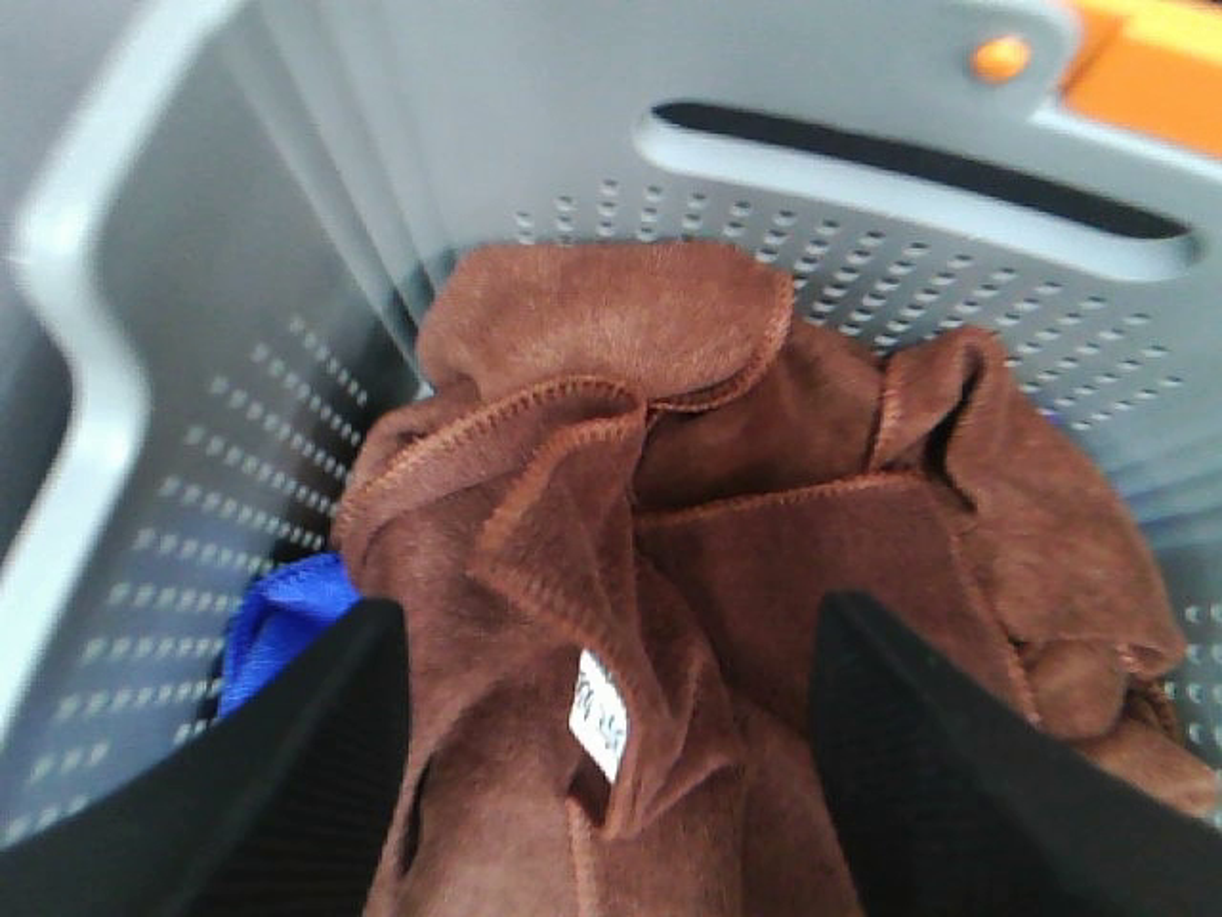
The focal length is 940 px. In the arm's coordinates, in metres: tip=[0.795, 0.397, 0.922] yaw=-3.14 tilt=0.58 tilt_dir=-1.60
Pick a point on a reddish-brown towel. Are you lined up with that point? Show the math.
Reddish-brown towel: pixel (764, 556)
Spot straight below the gripper: (594, 652)
Gap right in the image ≈ 0.046 m
Gap up in the image ≈ 0.023 m
Image right, in the arm's axes = (cos(yaw), sin(yaw)) = (cos(-3.14), sin(-3.14)) = (-1.000, -0.002)
Image up, in the arm's axes = (-sin(yaw), cos(yaw)) = (0.002, -1.000)
Move = gap right × image right + gap up × image up = 0.046 × (-1.000, -0.002) + 0.023 × (0.002, -1.000) = (-0.046, -0.023) m
New position = tip + move = (0.795, 0.397) + (-0.046, -0.023) = (0.749, 0.374) m
Distance to move = √((-0.046)² + (-0.023)²) = 0.051 m
Lined up (within 0.02 m)? 0.051 ≥ 0.02, so no
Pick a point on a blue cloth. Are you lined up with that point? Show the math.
Blue cloth: pixel (277, 623)
Spot straight below the gripper: (594, 652)
Gap right in the image ≈ -0.075 m
Gap up in the image ≈ 0.005 m
Image right, in the arm's axes = (cos(yaw), sin(yaw)) = (cos(-3.14), sin(-3.14)) = (-1.000, -0.002)
Image up, in the arm's axes = (-sin(yaw), cos(yaw)) = (0.002, -1.000)
Move = gap right × image right + gap up × image up = -0.075 × (-1.000, -0.002) + 0.005 × (0.002, -1.000) = (0.075, -0.005) m
New position = tip + move = (0.795, 0.397) + (0.075, -0.005) = (0.870, 0.392) m
Distance to move = √(0.075² + (-0.005)²) = 0.075 m
Lined up (within 0.02 m)? 0.075 ≥ 0.02, so no
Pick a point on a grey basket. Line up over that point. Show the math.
Grey basket: pixel (304, 170)
Spot straight below the gripper: (594, 652)
Gap right in the image ≈ -0.057 m
Gap up in the image ≈ 0.089 m
Image right, in the arm's axes = (cos(yaw), sin(yaw)) = (cos(-3.14), sin(-3.14)) = (-1.000, -0.002)
Image up, in the arm's axes = (-sin(yaw), cos(yaw)) = (0.002, -1.000)
Move = gap right × image right + gap up × image up = -0.057 × (-1.000, -0.002) + 0.089 × (0.002, -1.000) = (0.057, -0.089) m
New position = tip + move = (0.795, 0.397) + (0.057, -0.089) = (0.852, 0.308) m
Distance to move = √(0.057² + (-0.089)²) = 0.106 m
Lined up before moving (within 0.02 m)? 0.106 ≥ 0.02, so no
